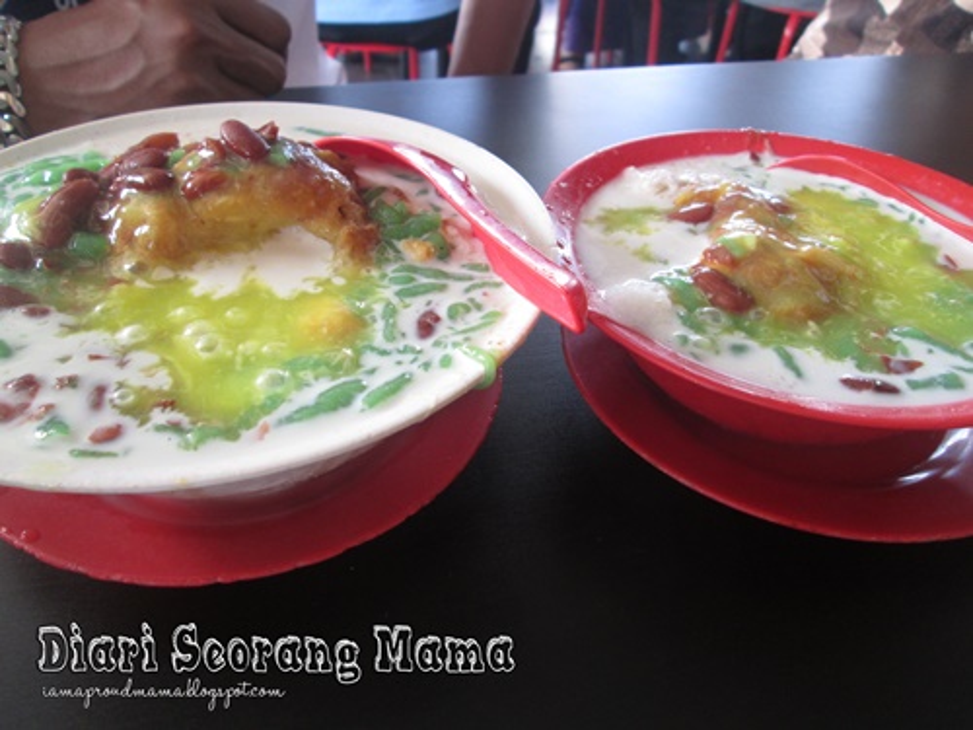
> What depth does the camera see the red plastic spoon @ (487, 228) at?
about 33.3 centimetres
